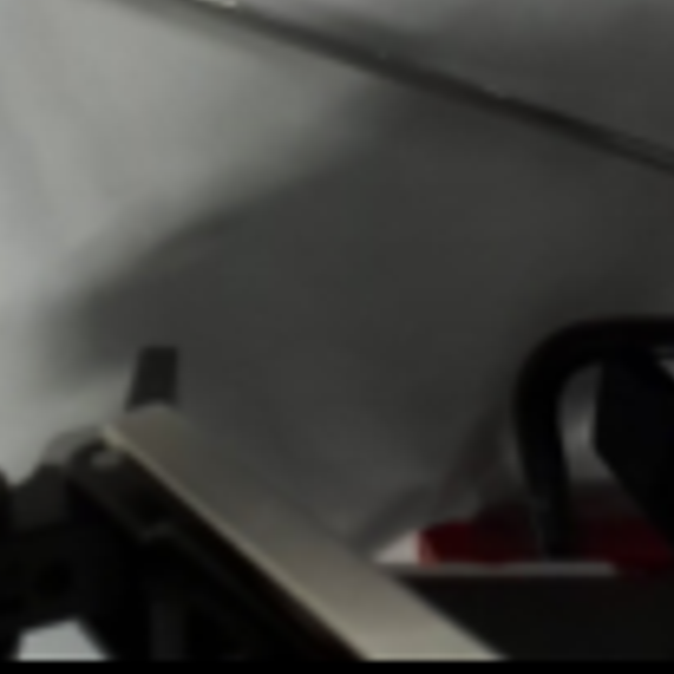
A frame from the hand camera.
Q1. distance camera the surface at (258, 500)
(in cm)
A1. 9.6 cm from the camera.

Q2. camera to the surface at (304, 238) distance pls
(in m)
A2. Approximately 0.173 m.

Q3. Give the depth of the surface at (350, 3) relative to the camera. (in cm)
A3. It's about 15.5 cm away.

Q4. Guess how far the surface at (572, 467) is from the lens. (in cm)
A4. The depth is 20.2 cm.

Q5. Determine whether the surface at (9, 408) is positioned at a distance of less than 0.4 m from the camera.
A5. yep

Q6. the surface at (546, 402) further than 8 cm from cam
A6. yep

